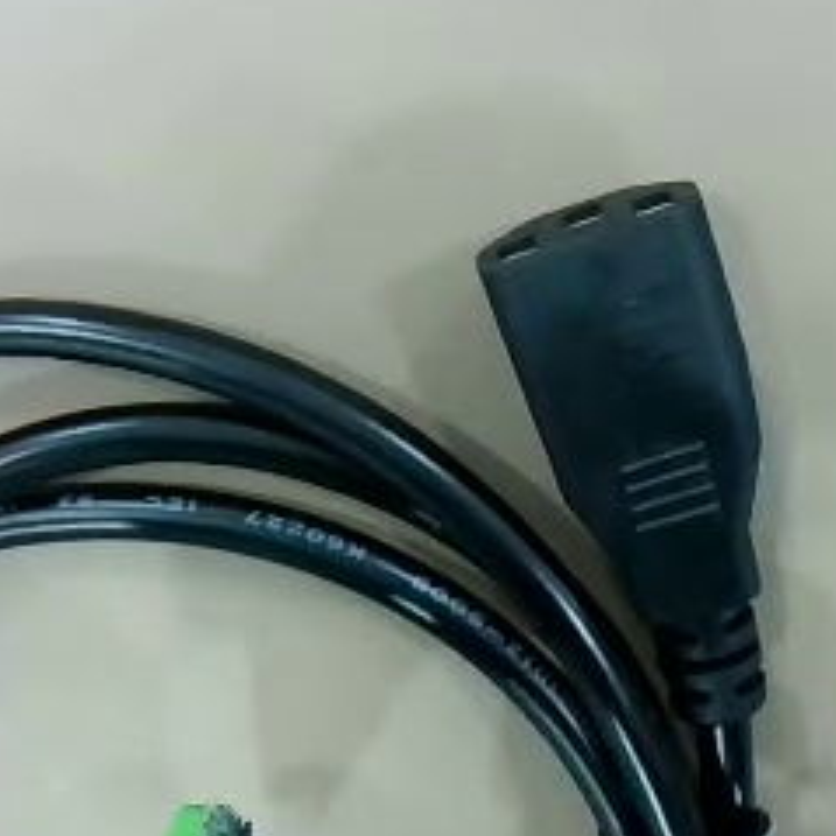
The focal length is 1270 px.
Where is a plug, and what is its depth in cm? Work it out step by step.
Location: (610, 299)
Edge pixels: (565, 494), (756, 426)
Size in the image = sqrt((756 - 565)^2 + (494 - 426)^2) = 203 px
Actual size ≈ 2.1 cm
Depth = focal length * actual size / size in the image = 1270 * 2.1 / 203 = 13.1 cm
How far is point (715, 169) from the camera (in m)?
0.132
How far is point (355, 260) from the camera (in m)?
0.135
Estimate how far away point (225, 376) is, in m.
0.134
